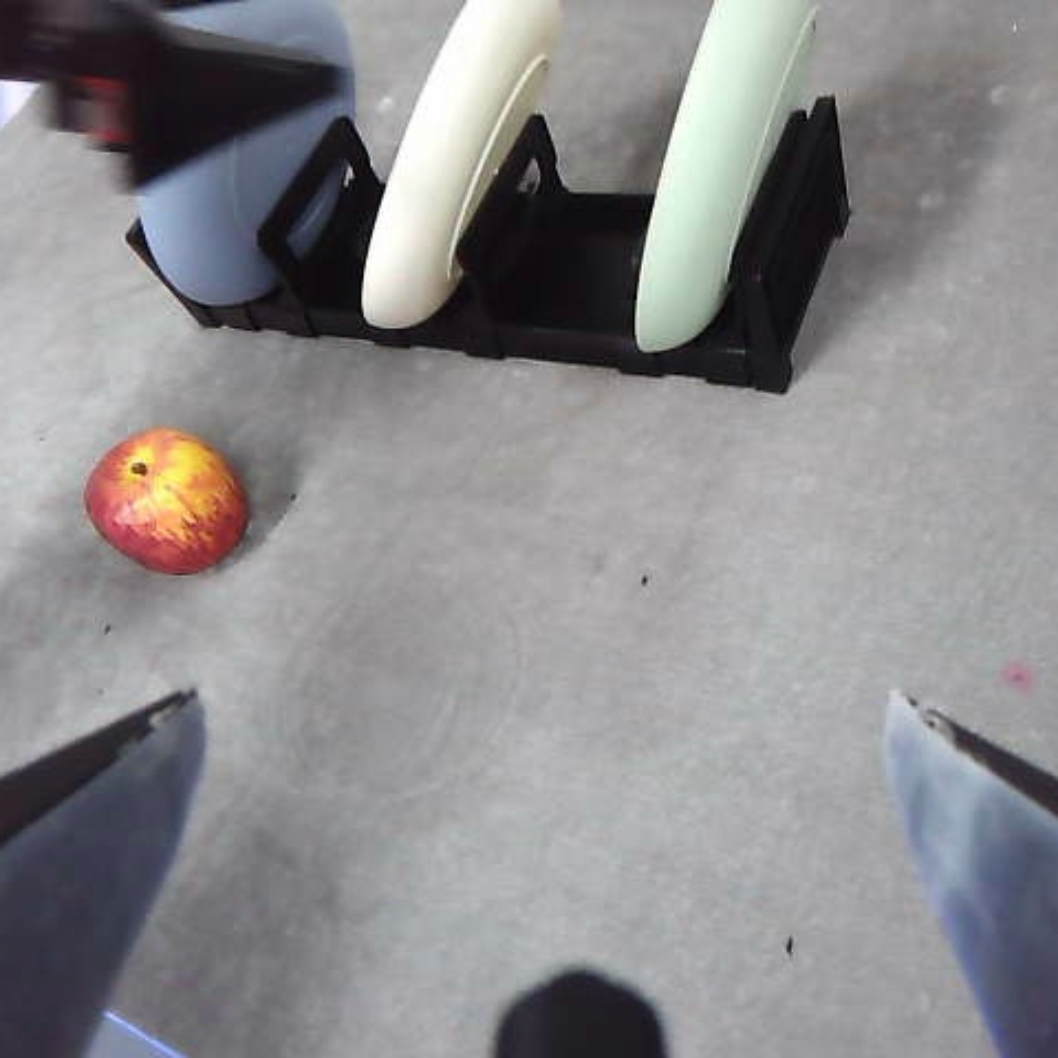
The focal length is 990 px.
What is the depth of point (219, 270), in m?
0.547
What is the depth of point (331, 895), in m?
0.423
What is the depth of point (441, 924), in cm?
40.3
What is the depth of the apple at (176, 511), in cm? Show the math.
True size ≈ 7.8 cm
Edges: (113, 448), (222, 557)
Size in pixels = √((222 − 113)² + (557 − 448)²) = 154 px
Depth = focal length × true size ÷ size in pixels = 990 × 7.8 ÷ 154 = 50.1 cm
